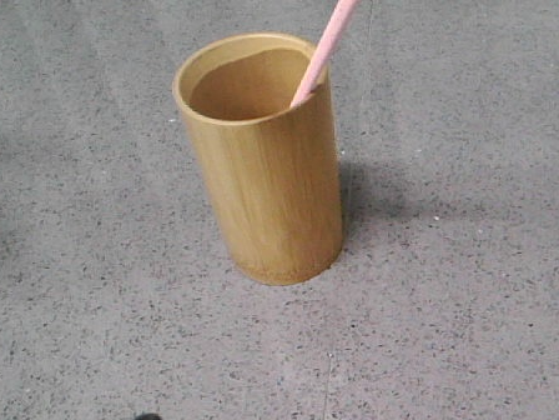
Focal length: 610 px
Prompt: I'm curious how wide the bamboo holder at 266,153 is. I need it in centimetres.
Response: Maybe 7.5 cm.

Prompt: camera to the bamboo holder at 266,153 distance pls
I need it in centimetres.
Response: Its depth is about 31.2 cm.

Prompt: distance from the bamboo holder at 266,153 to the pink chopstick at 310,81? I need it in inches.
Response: Somewhere around 1.6 in.

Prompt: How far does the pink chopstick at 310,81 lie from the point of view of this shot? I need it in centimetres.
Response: Depth: 30.3 cm.

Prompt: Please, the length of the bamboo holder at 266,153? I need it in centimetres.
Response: 14.7 cm or so.

